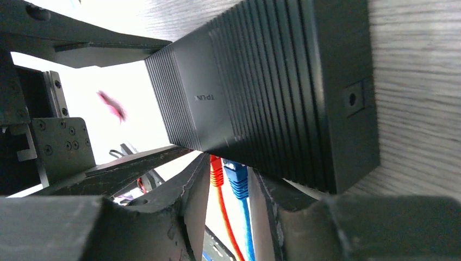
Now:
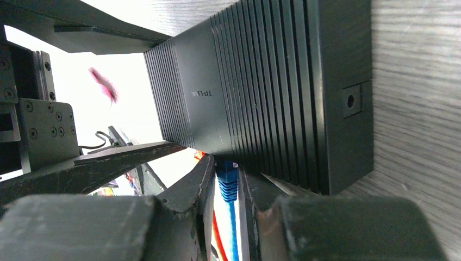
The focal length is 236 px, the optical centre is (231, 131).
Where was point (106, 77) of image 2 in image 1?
[114, 98]
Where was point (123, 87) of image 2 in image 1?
[131, 106]
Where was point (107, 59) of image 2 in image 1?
[112, 81]
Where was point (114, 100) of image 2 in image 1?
[123, 118]
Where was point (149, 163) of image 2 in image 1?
[159, 173]
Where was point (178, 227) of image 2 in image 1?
on the gripper
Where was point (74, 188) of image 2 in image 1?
hidden
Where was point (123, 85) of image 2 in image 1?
[128, 103]
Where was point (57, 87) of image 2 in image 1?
[70, 112]
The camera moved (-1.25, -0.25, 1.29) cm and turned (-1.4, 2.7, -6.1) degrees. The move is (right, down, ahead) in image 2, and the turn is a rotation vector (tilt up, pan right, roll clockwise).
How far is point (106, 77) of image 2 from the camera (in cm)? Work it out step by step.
Same point in image 1: (114, 98)
Lens distortion: small
Without the rotation = (114, 98) rotated by (1.4, -2.7, 6.1) degrees = (104, 78)
Parallax in x = 104 − 106 = -2 px, too small to triangulate
Depth by eye ≈ 43.2 cm
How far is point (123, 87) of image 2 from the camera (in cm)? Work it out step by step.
Same point in image 1: (131, 106)
Lens distortion: small
Without the rotation = (131, 106) rotated by (1.4, -2.7, 6.1) degrees = (121, 88)
Parallax in x = 121 − 123 = -2 px, too small to triangulate
Depth by eye ≈ 35.5 cm
